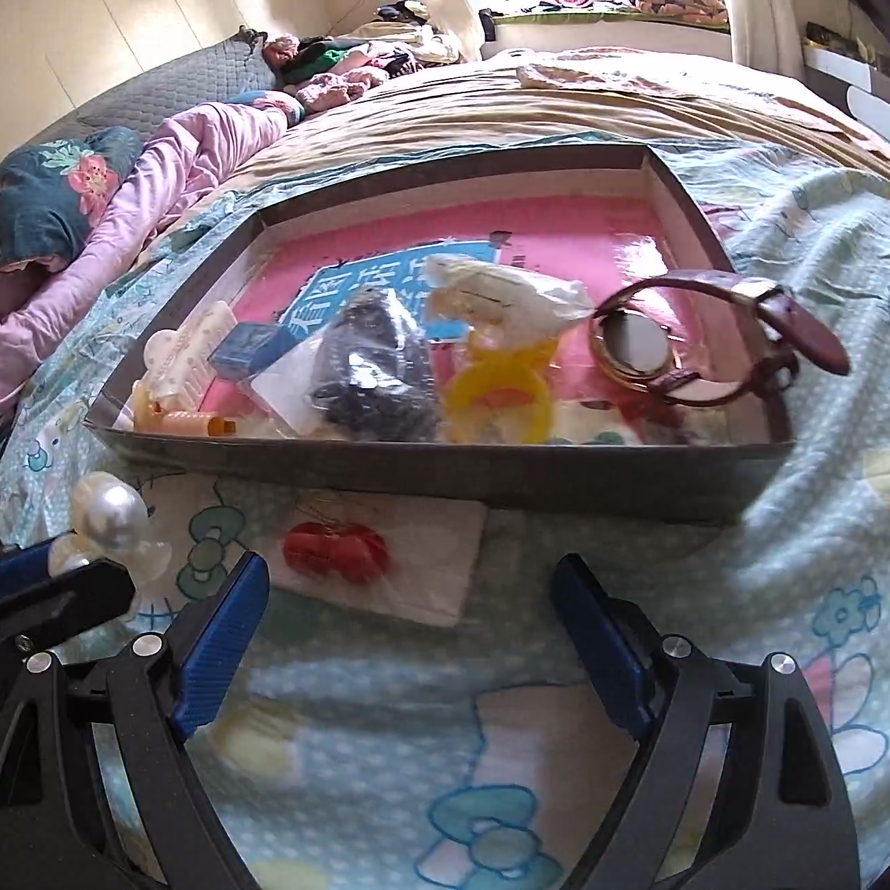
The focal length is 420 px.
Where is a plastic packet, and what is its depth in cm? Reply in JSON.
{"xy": [373, 387], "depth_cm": 11.9}
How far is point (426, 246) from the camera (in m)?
0.224
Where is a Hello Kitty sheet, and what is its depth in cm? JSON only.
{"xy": [373, 752], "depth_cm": 9.0}
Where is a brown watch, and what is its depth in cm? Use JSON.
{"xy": [632, 347], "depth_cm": 12.9}
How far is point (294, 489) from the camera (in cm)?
15.5
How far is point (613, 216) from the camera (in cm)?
19.5
